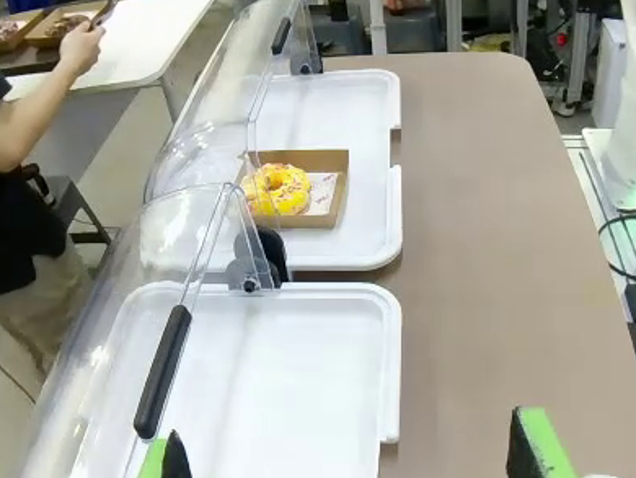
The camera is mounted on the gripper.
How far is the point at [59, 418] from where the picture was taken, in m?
0.378m
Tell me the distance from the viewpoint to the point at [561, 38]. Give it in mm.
2292mm
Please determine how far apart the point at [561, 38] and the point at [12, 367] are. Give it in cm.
248.4cm
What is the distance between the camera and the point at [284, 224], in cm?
69.9cm
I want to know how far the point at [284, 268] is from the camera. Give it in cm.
62.3cm
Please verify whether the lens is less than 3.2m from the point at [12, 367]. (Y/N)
Y
